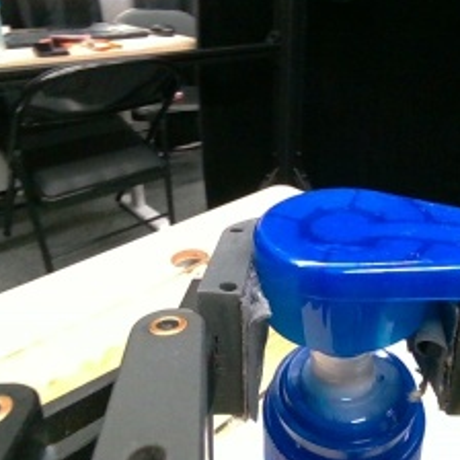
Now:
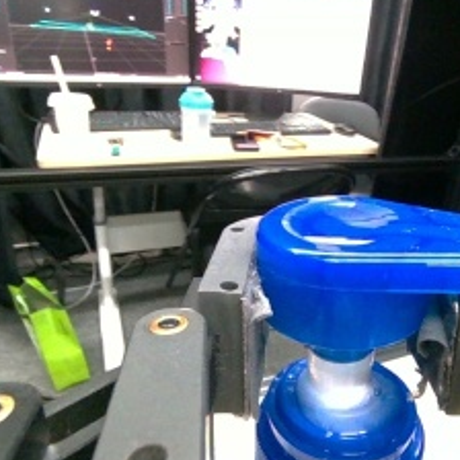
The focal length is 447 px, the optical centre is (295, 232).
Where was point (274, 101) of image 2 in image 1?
[78, 10]
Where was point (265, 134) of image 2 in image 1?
[74, 39]
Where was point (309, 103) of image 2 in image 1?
[122, 16]
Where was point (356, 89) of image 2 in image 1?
out of view
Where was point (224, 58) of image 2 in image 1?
out of view
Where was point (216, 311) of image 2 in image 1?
on the gripper
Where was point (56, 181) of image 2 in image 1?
out of view
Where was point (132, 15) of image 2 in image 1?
out of view
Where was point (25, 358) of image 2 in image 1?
out of view
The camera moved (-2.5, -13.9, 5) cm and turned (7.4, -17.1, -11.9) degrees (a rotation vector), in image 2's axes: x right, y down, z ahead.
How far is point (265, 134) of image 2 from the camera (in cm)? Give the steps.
In image 1: (74, 39)
Lens distortion: small
Corrected for the turn = (74, 39) rotated by (-7.4, 17.1, 11.9) degrees = (260, 93)
Parallax in y = 93 - 134 = -41 px
Pixels from centre = 93 - 232 = -139 px
Depth = (focal length · move down - pixels from centre · move ahead) / parallax = (447 · (-13.9) - (-139) · 5) / (-41) = (-6213.3 - (-695)) / (-41) = -5518.3 / (-41) = 134.6 cm
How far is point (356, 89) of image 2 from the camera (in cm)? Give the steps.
In image 1: out of view, so can't triangulate
Estimated depth ≈ 160.9 cm
